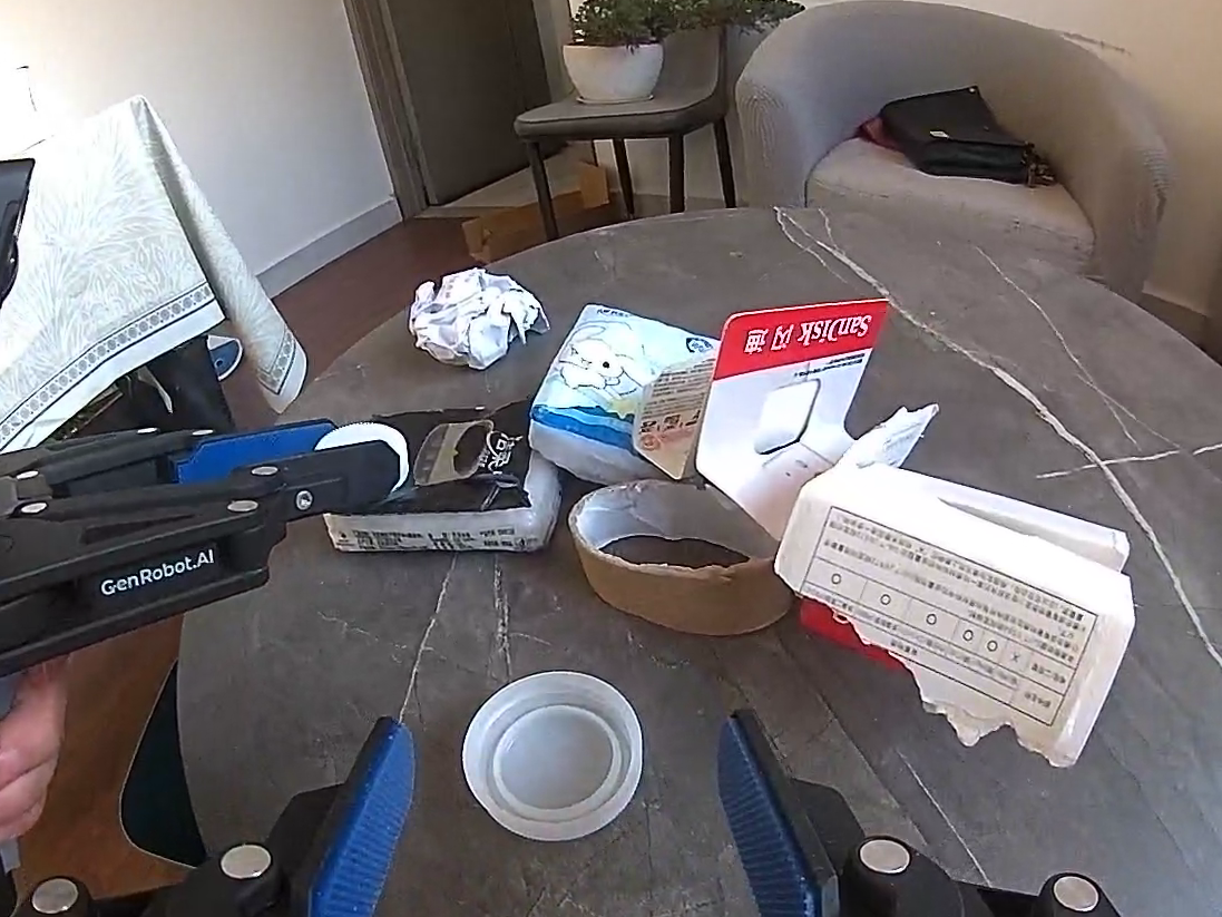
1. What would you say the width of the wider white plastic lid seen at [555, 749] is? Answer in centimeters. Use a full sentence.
The wider white plastic lid seen at [555, 749] has a width of 4.1 centimeters.
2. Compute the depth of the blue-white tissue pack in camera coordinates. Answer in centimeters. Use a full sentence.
Looking through the camera, the blue-white tissue pack is about 20.6 centimeters away.
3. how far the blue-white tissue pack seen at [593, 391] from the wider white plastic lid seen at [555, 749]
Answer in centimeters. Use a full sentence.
The 3D distance between the blue-white tissue pack seen at [593, 391] and the wider white plastic lid seen at [555, 749] comes to 10.8 centimeters.
